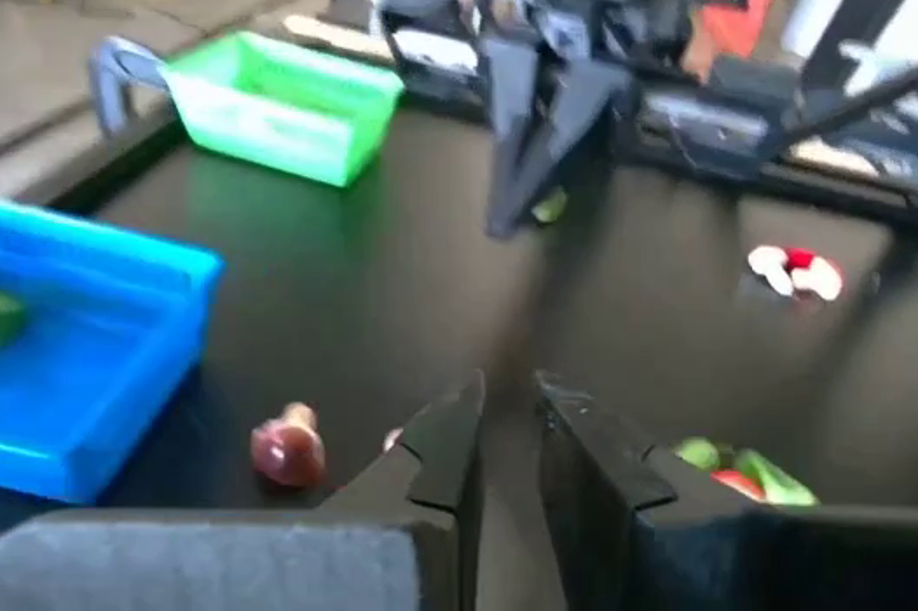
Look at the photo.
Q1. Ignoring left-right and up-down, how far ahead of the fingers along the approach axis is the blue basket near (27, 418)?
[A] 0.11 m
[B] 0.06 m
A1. A

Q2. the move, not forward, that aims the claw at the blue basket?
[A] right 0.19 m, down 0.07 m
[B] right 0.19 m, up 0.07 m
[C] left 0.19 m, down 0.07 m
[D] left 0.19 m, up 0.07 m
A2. C

